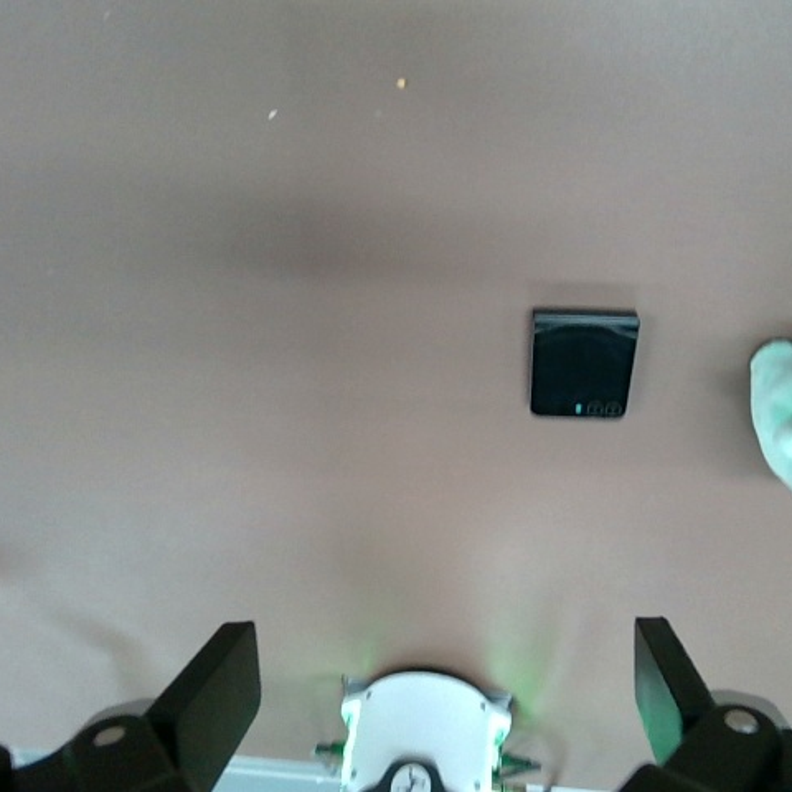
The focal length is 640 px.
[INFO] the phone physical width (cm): 7
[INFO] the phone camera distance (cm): 45
